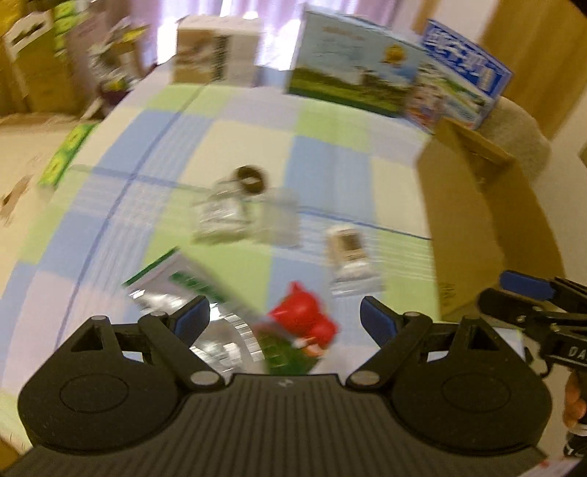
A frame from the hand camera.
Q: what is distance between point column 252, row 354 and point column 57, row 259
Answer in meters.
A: About 0.266 meters, straight-line.
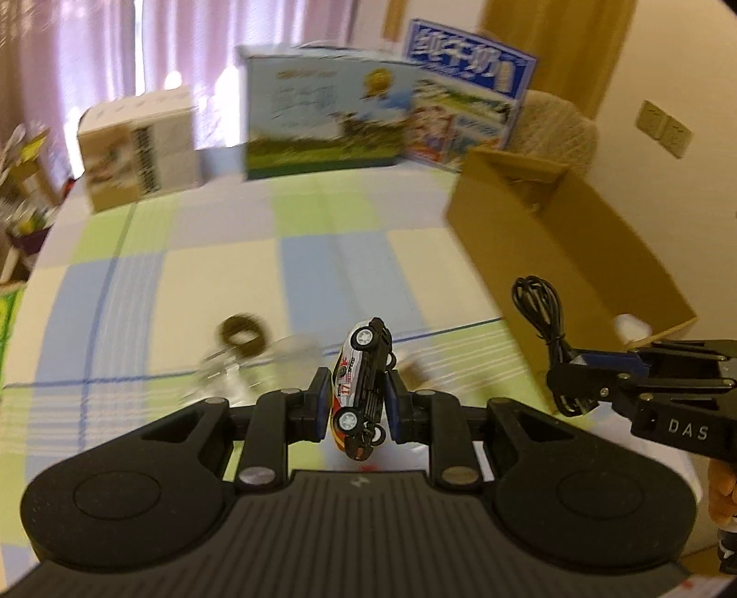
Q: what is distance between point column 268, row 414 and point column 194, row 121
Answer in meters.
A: About 0.453 meters, straight-line.
